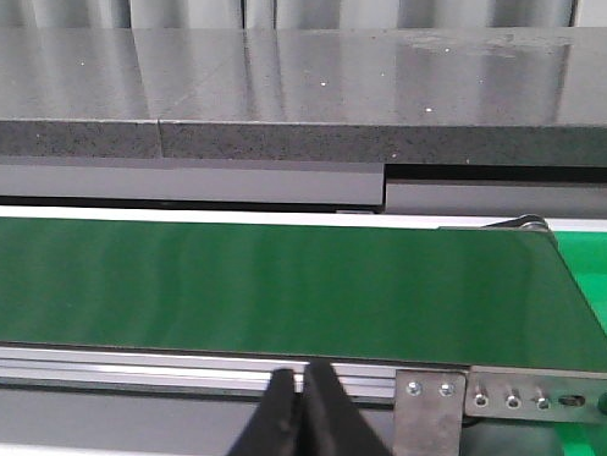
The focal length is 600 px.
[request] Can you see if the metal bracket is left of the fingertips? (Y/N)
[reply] N
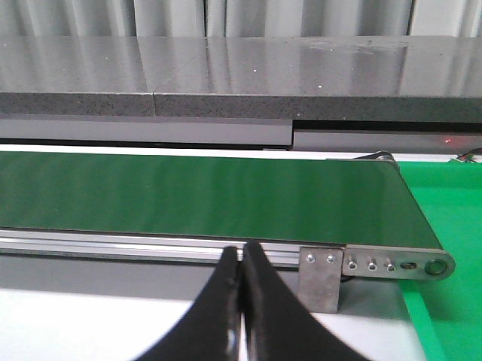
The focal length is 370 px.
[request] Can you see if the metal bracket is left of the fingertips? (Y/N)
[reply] N
